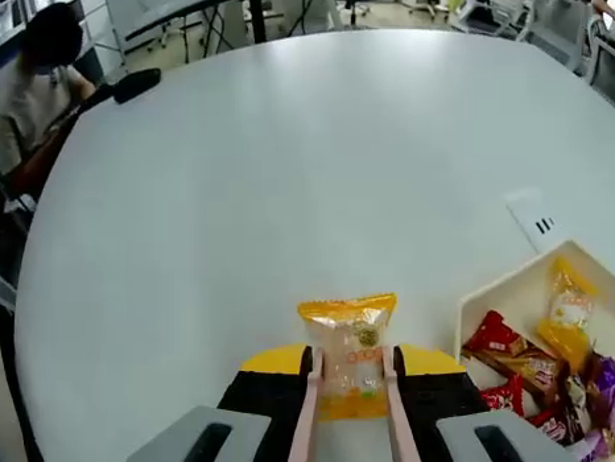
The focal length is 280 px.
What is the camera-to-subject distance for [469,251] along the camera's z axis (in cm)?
18.5

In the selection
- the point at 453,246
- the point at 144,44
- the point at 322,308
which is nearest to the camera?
the point at 322,308

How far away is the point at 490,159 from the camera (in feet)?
0.77

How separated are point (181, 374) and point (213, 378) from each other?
0.082 ft

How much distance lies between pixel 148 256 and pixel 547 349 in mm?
309

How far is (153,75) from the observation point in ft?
1.26

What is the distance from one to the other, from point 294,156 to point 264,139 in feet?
0.14

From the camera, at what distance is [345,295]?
0.592 feet

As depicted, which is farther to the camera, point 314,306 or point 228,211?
point 228,211

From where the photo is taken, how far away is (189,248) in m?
0.21

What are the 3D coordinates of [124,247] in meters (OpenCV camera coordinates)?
(-0.171, 0.017, 0.218)

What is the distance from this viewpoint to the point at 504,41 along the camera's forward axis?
18.04 inches

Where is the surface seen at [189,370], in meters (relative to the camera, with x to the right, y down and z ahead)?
(-0.084, 0.094, 0.161)

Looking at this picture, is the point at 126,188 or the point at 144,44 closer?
the point at 126,188

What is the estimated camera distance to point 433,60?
1.182ft

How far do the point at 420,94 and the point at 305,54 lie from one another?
7.92 inches

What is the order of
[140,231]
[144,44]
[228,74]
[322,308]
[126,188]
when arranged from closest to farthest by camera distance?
[322,308] < [140,231] < [126,188] < [228,74] < [144,44]

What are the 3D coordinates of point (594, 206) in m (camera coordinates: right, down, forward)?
(0.317, -0.023, 0.187)

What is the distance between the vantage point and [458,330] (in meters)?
0.12

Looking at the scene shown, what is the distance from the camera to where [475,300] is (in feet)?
0.45

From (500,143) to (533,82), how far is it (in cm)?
27.8

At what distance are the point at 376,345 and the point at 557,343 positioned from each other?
130mm

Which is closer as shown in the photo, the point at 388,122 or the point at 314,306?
the point at 314,306
